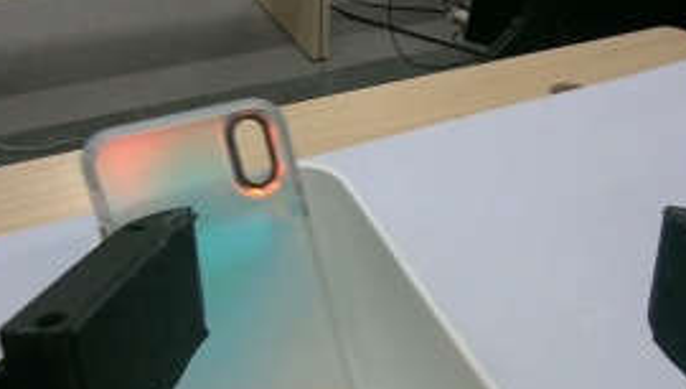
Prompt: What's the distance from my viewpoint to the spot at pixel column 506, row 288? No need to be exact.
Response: 0.31 m.

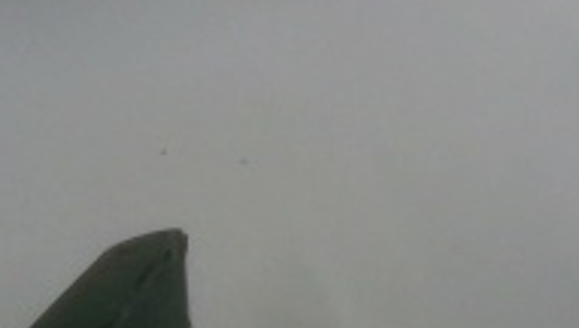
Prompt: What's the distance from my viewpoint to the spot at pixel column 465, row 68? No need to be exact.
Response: 0.25 m.

